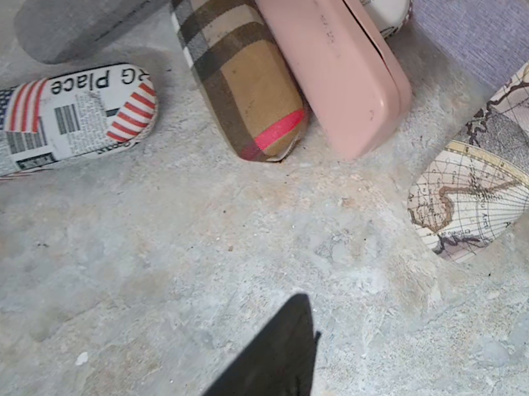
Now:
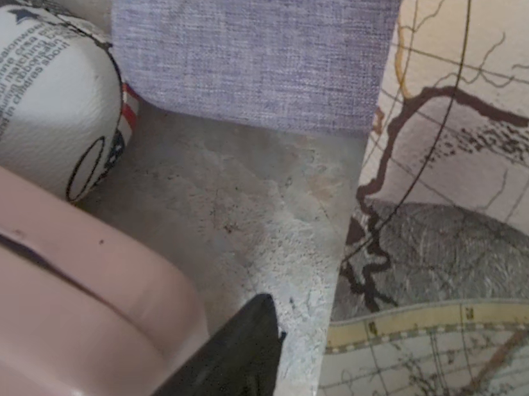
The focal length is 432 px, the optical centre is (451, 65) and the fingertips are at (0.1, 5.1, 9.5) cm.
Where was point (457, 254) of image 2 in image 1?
[509, 141]
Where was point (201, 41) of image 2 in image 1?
[451, 15]
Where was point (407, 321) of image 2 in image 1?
[480, 154]
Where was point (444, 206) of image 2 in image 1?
[514, 123]
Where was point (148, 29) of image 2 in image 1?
out of view
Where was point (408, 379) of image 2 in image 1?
[469, 174]
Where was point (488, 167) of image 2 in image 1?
out of view
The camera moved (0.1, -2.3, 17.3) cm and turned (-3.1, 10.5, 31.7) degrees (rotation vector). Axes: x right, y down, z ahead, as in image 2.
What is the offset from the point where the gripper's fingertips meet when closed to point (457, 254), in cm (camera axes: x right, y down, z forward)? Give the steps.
Match in image 1: (509, 141)
Lens distortion: small
Corrected for the turn = (509, 141) rotated by (3.1, -10.5, -31.7) degrees = (458, 98)
Shift in y = 98 − 254 = -156 px
Pixels from centre = 98 − 65 = 33 px
Depth = (focal length × move down − pixels from centre × move ahead) / shift = (432 × (-2.3) − 33 × 17.3) / (-156) = (-993.6 − 570.9) / (-156) = -1564.5 / (-156) = 10.0 cm
Right of the camera ≈ 0.1 cm
Down from the camera ≈ 4.1 cm
Offset = (right, down, depth) − fingertips = (0.1, 4.1, 10.0) − (0.1, 5.1, 9.5) = (0.0, -1.0, 0.5) cm
If I closed now, would that point be between the fingertips? maybe
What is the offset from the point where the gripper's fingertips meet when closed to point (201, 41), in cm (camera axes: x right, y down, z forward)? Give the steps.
Match in image 1: (451, 15)
Lens distortion: small
Corrected for the turn = (451, 15) rotated by (3.1, -10.5, -31.7) degrees = (341, 20)
Shift in x = 341 − 201 = 140 px
Pixels from centre = 341 − 451 = -110 px
Depth = (focal length × move right − pixels from centre × move ahead) / shift = (432 × 0.1 − (-110) × 17.3) / 140 = (43.2 − (-1903)) / 140 = 1946.2 / 140 = 13.9 cm
Right of the camera = (x − centre x) × depth / focal length = (201 − 451) × 13.9 / 432 = -8.0 cm
Down from the camera = (y − centre y) × depth / focal length = (41 − 65) × 13.9 / 432 = -0.8 cm
Offset = (right, down, depth) − fingertips = (-8.0, -0.8, 13.9) − (0.1, 5.1, 9.5) = (-8.1, -5.9, 4.4) cm
If I closed now, would that point be between the fingertips? no
